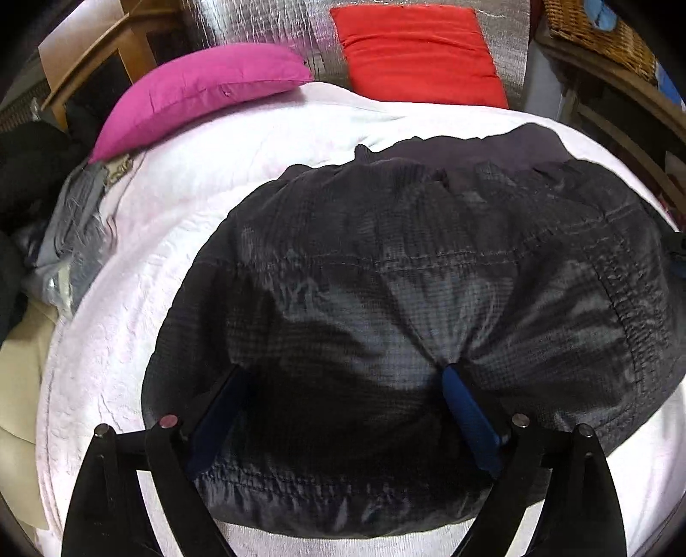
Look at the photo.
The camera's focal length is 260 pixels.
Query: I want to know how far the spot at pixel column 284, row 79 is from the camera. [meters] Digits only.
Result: 0.25
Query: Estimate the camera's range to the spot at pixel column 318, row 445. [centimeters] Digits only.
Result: 10
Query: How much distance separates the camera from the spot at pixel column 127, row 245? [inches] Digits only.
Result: 13
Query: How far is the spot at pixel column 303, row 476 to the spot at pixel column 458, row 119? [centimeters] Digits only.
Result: 49
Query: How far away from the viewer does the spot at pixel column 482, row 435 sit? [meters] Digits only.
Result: 0.07
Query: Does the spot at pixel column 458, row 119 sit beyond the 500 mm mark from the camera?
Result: No.
